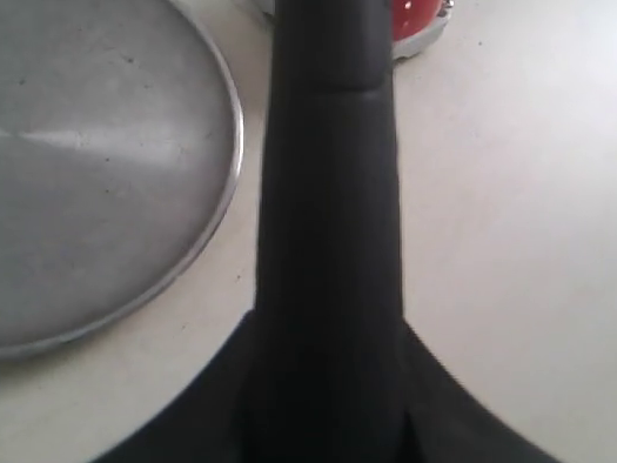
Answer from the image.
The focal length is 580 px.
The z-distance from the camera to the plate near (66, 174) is 10.4 inches.
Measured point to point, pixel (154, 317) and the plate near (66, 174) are 3.0 inches apart.
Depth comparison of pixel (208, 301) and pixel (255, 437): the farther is pixel (208, 301).
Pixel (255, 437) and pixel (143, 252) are 7.8 inches apart.
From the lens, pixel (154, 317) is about 10.1 inches away.
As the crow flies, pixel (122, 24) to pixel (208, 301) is 5.8 inches.
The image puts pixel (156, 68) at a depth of 11.3 inches.
